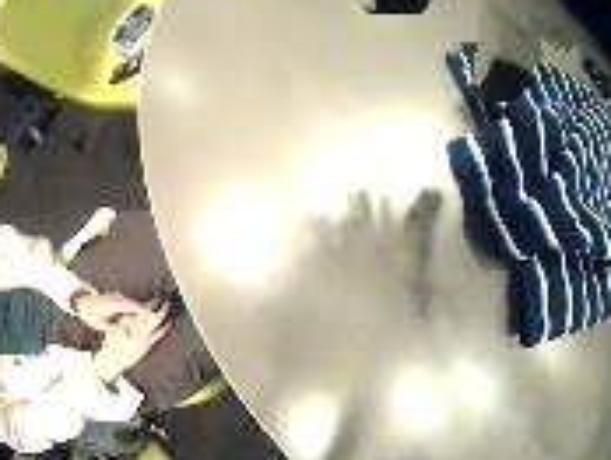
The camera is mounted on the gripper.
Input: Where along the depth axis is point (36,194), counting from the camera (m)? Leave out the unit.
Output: 1.169
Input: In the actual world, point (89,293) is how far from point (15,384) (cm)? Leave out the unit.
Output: 26.1
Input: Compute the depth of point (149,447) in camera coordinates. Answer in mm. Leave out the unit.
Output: 840
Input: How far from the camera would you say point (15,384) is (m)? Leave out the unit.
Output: 0.235
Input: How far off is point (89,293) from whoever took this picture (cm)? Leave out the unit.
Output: 37.1
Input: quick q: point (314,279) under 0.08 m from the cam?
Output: no
